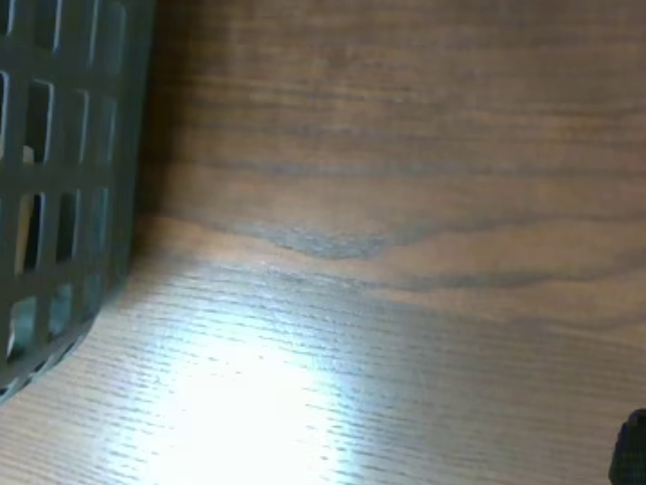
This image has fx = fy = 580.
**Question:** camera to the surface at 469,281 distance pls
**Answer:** 255 millimetres

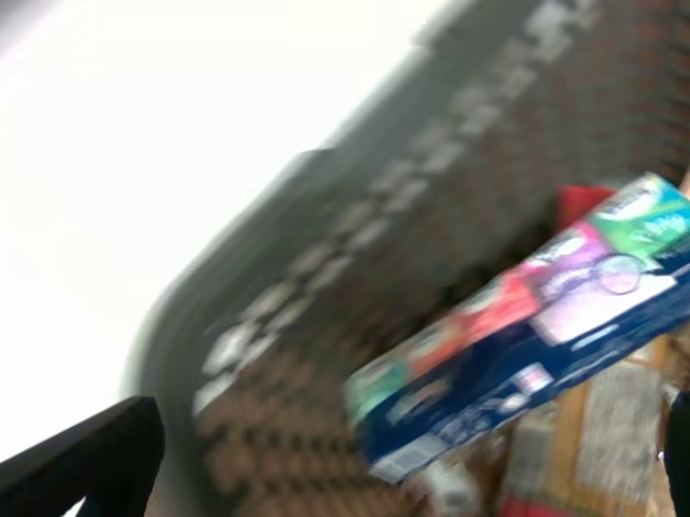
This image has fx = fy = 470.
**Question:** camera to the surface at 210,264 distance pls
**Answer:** 283 millimetres

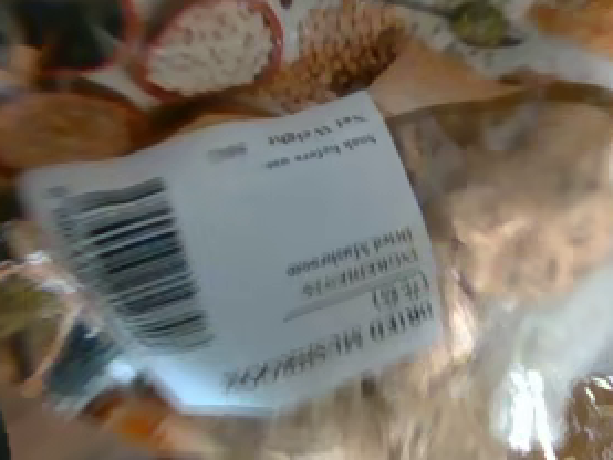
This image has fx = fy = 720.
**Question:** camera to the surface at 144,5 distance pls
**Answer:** 139 millimetres

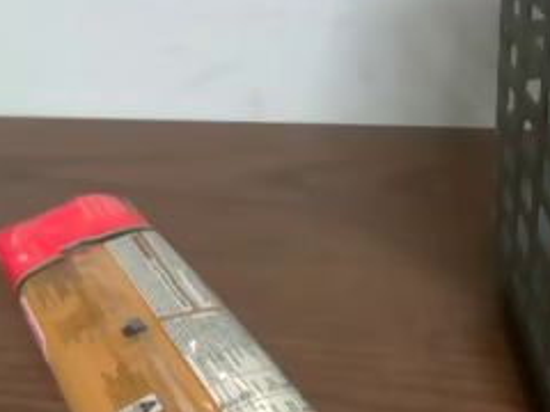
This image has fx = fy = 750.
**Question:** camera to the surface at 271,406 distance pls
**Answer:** 291 millimetres

